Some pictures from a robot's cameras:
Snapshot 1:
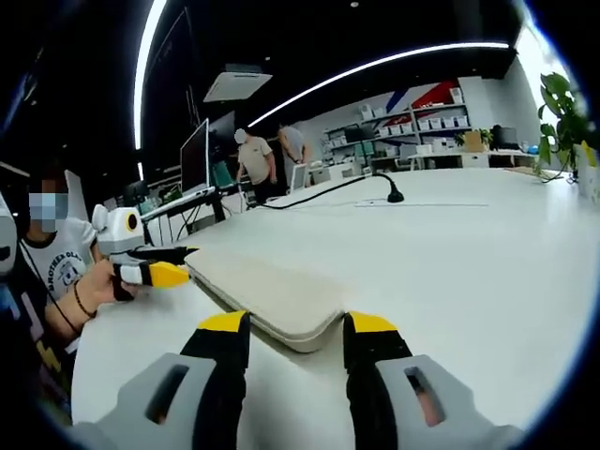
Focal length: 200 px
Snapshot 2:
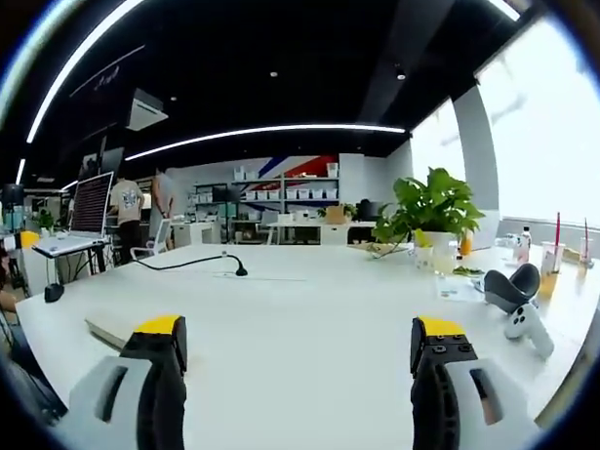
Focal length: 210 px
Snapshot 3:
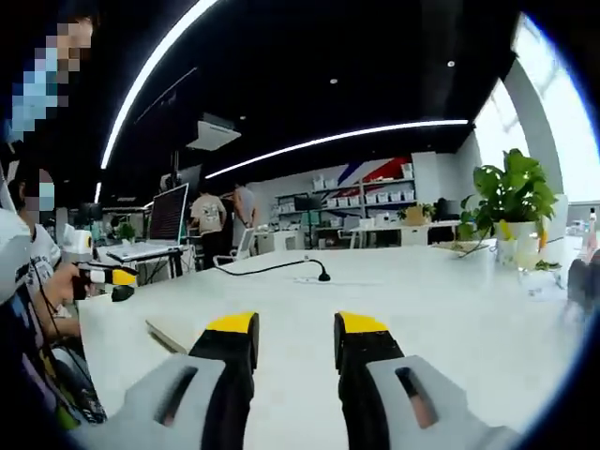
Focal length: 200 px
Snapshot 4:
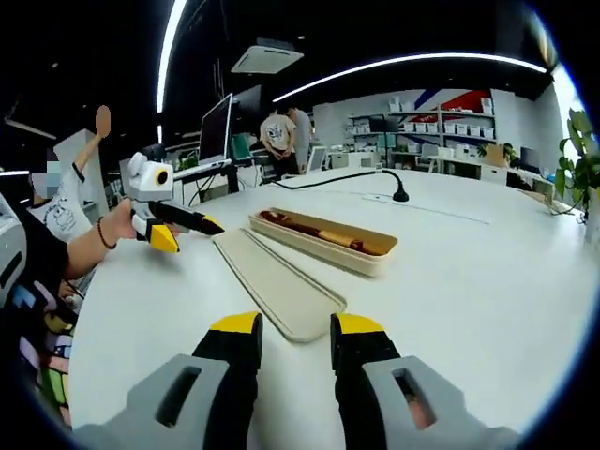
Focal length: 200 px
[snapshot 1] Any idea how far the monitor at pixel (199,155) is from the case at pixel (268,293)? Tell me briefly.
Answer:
~64.0 cm
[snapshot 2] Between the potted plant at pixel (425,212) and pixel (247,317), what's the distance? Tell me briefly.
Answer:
Roughly 62.6 cm in a straight line.
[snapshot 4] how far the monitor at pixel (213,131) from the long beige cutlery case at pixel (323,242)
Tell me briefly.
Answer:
About 68.3 cm.
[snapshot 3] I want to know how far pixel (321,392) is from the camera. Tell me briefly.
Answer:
Estimated at 15.2 cm.
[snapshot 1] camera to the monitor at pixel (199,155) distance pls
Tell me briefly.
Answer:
About 60.8 cm from the camera.
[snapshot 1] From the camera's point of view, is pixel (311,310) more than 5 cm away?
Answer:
Yes
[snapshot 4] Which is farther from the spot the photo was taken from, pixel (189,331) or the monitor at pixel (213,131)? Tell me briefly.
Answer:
Farther: the monitor at pixel (213,131)
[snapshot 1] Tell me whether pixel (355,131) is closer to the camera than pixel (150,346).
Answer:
No
